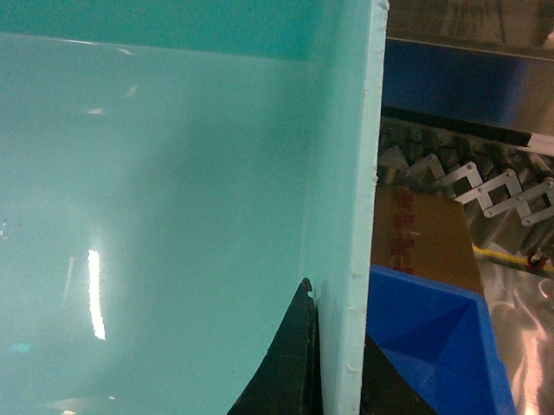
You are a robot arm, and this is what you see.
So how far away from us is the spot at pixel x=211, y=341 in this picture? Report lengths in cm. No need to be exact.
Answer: approx. 16 cm
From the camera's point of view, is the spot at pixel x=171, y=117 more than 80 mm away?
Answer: yep
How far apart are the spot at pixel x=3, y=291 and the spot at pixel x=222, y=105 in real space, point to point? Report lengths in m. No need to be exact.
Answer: approx. 0.14 m
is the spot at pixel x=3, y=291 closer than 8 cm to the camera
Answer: nope
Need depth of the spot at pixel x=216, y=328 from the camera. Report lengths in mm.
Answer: approx. 159 mm
